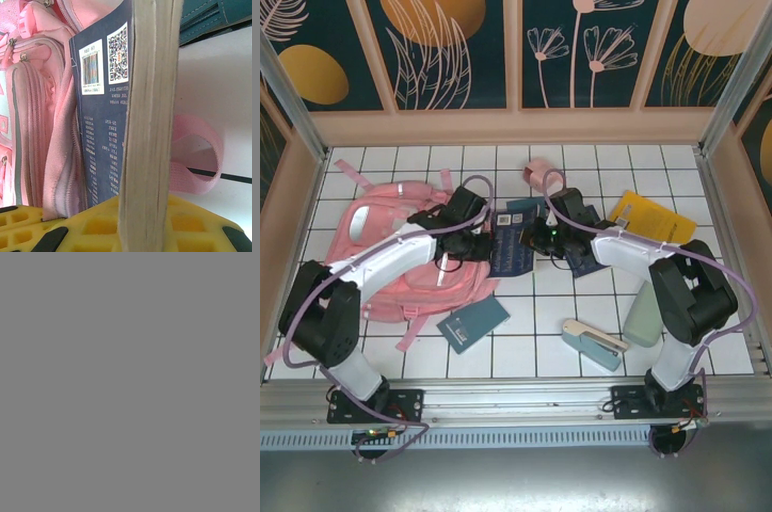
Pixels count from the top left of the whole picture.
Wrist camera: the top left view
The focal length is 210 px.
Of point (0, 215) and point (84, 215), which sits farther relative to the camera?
point (0, 215)

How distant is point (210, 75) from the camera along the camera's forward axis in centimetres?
14.4

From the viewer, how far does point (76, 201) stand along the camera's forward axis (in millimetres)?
154

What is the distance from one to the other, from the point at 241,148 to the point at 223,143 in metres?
0.012

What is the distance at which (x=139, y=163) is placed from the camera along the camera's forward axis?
5.7cm

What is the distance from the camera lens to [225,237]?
54mm

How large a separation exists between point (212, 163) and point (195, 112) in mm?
40

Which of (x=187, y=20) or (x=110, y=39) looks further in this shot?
(x=187, y=20)

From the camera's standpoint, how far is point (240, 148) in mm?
133

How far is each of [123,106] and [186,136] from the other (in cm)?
8.2

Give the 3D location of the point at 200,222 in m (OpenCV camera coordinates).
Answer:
(0.023, 0.030, 0.062)

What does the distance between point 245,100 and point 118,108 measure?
0.085 meters

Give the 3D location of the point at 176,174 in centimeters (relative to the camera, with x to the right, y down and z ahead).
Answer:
(4.1, 4.0, 16.6)

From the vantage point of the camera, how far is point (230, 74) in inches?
5.28

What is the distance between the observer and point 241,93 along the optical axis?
13.0 centimetres

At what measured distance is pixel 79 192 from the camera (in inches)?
6.13

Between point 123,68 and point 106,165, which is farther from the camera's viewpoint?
point 106,165

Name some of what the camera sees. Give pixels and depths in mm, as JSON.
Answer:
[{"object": "dark blue book", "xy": [103, 131], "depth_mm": 121}]
